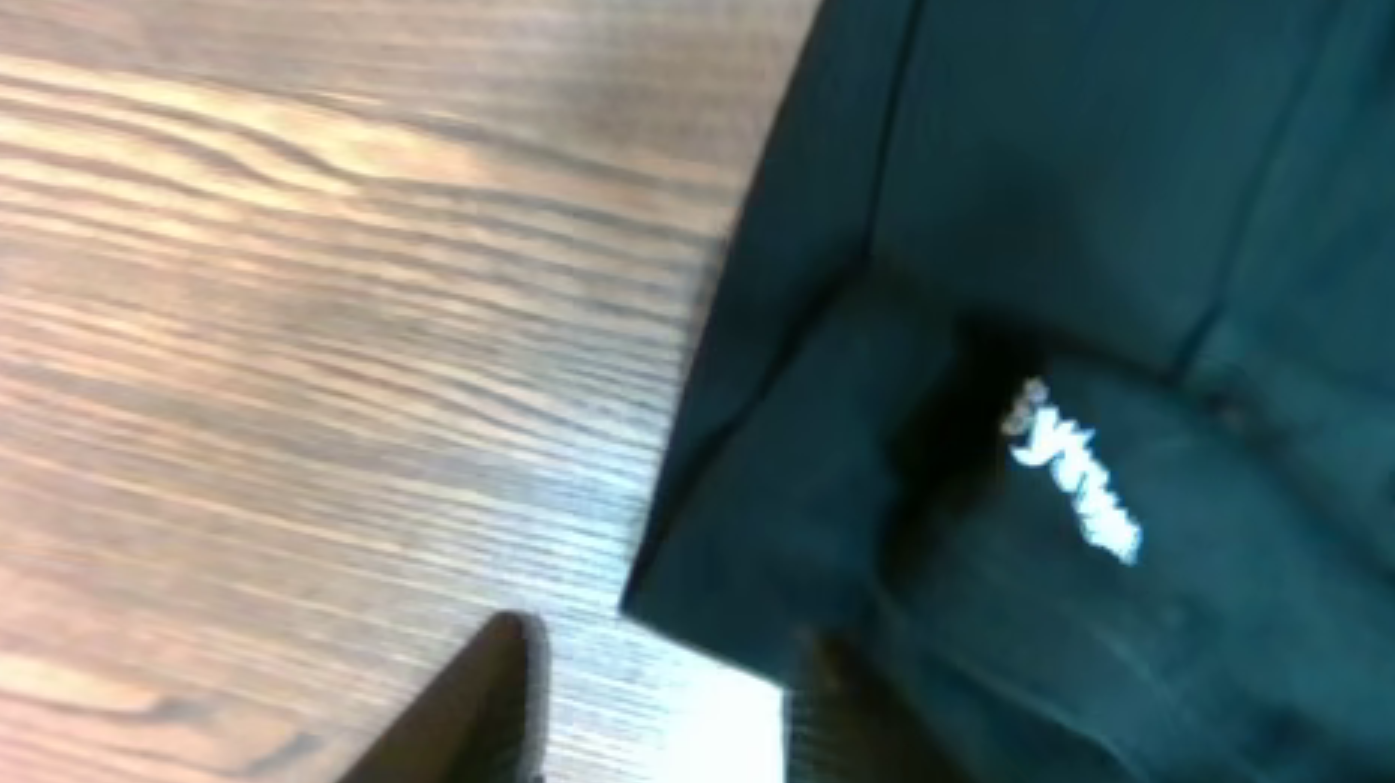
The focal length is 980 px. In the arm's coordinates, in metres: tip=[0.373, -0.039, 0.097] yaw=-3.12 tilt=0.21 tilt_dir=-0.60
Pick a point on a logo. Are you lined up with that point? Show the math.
Logo: at (1060, 436)
Going straight down, the gripper lands at: (757, 337)
Error right in the picture ~ 0.052 m
Error up in the picture ~ -0.007 m
Picture right, in the arm's axes = (cos(yaw), sin(yaw)) = (cos(-3.12), sin(-3.12)) = (-1.000, -0.022)
Picture up, in the arm's axes = (-sin(yaw), cos(yaw)) = (0.022, -1.000)
Move = error right * picture right + error up * picture up = 0.052 * (-1.000, -0.022) + (-0.007) * (0.022, -1.000) = (-0.052, 0.006) m
Target = tip + move = (0.373, -0.039) + (-0.052, 0.006) = (0.321, -0.033) m
Length of the move = sqrt((-0.052)**2 + 0.006**2) = 0.052 m
Lined up (within 0.02 m)? 0.052 >= 0.02, so no
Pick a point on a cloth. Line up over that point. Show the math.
Cloth: at (1153, 436)
Going straight down, the gripper lands at: (757, 337)
Error right in the picture ~ 0.068 m
Error up in the picture ~ -0.008 m
Picture right, in the arm's axes = (cos(yaw), sin(yaw)) = (cos(-3.12), sin(-3.12)) = (-1.000, -0.022)
Picture up, in the arm's axes = (-sin(yaw), cos(yaw)) = (0.022, -1.000)
Move = error right * picture right + error up * picture up = 0.068 * (-1.000, -0.022) + (-0.008) * (0.022, -1.000) = (-0.068, 0.007) m
Target = tip + move = (0.373, -0.039) + (-0.068, 0.007) = (0.305, -0.032) m
Length of the move = sqrt((-0.068)**2 + 0.007**2) = 0.068 m
Lined up to begin with (within 0.02 m)? 0.068 >= 0.02, so no
